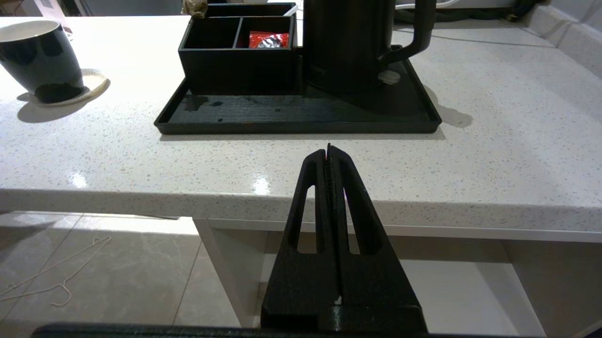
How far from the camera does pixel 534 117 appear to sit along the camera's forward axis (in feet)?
1.189

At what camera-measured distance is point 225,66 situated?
0.408 meters

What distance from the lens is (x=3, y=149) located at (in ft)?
1.152

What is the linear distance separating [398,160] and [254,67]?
229 millimetres

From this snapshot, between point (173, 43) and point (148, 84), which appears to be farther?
point (173, 43)

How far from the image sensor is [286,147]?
0.335 m

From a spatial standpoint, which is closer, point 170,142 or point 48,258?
point 170,142

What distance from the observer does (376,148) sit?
13.11 inches

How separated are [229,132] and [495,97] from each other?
348mm

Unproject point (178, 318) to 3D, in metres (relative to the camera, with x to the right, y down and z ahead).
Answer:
(-0.421, 0.508, 1.010)

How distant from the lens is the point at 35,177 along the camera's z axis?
31.1cm

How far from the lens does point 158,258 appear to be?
3.785 ft

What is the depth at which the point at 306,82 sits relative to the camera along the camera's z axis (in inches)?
17.18

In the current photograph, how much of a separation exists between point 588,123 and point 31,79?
2.359 feet

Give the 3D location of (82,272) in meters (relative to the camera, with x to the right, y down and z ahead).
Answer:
(-0.832, 0.395, 1.124)

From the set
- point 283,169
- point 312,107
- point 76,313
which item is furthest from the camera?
point 76,313

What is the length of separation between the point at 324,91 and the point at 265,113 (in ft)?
0.300

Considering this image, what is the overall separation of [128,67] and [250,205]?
0.380m

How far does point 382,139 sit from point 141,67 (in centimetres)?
41.2

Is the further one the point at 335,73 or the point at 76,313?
the point at 76,313

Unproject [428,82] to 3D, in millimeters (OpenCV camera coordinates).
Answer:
(181, -123, 432)

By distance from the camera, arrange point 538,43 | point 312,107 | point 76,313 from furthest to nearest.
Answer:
point 76,313, point 538,43, point 312,107

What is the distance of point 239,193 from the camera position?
11.19 inches
